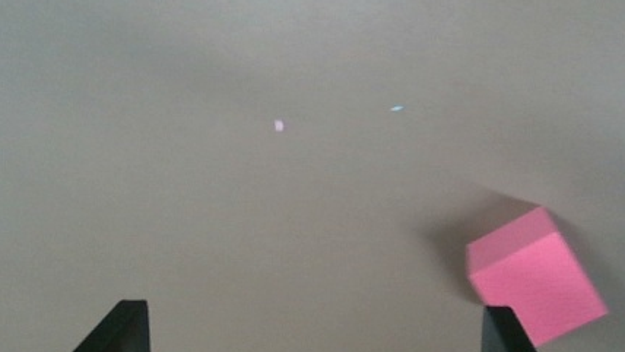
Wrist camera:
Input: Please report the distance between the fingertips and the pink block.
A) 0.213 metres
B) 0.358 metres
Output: A)
